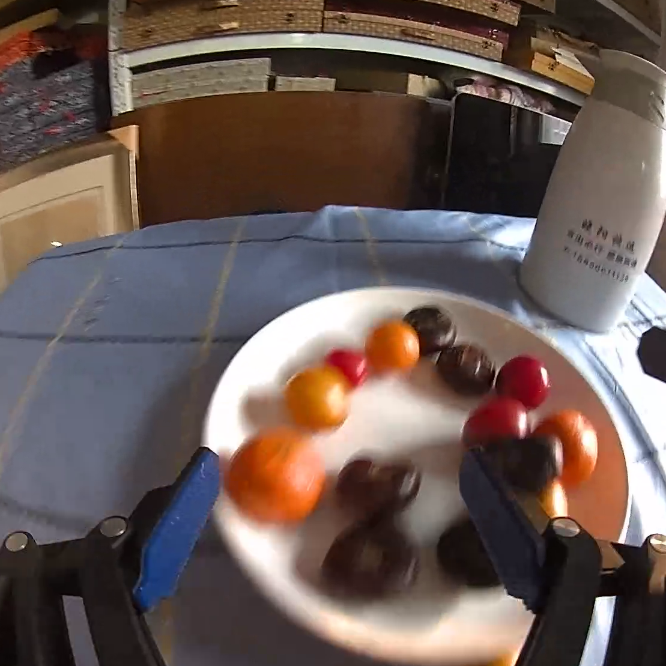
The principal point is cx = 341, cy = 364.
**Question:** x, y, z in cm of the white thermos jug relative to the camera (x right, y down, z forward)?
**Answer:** [24.9, -15.6, 24.6]

